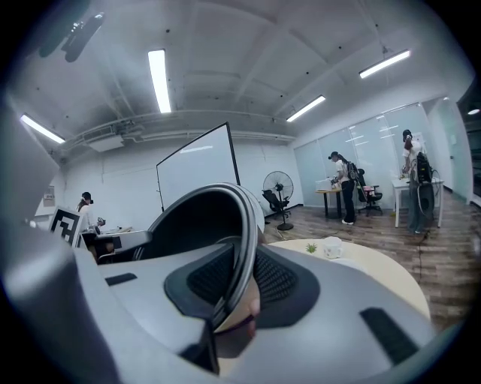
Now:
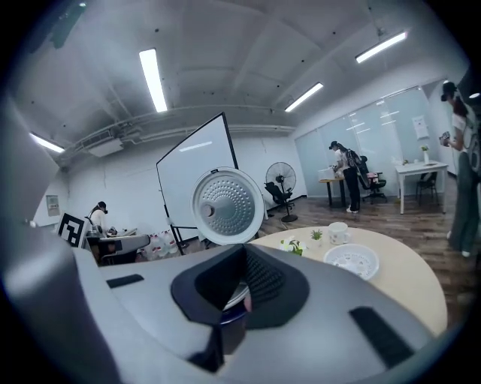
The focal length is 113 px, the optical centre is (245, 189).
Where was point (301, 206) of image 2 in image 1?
[297, 215]
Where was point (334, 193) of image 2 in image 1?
[330, 203]
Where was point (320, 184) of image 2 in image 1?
[317, 195]
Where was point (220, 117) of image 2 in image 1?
[224, 126]
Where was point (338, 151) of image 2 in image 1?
[339, 161]
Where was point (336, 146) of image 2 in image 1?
[336, 157]
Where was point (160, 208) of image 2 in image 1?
[157, 209]
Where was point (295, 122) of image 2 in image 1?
[296, 132]
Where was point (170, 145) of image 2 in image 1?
[171, 147]
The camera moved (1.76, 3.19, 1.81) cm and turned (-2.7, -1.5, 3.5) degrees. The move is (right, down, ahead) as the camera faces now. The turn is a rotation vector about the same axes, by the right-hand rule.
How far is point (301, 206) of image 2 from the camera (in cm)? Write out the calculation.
Match in image 1: (297, 215)
Lens distortion: small
Without the rotation = (297, 215) rotated by (2.7, 1.5, -3.5) degrees = (301, 206)
Parallax in x = 301 − 301 = 0 px, too small to triangulate
Depth by eye ≈ 334.4 cm
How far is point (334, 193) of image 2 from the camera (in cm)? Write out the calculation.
Match in image 1: (330, 203)
Lens distortion: too large to triangulate
Depth by eye ≈ 317.5 cm
